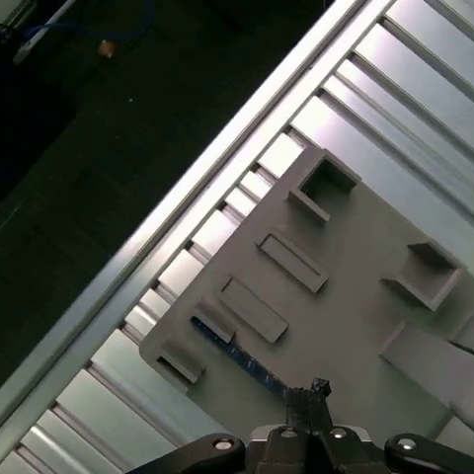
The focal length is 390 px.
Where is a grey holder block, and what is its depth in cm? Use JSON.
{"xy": [430, 274], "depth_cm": 29.0}
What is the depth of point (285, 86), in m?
0.311
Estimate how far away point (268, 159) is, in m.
0.306
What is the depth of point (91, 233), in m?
1.096
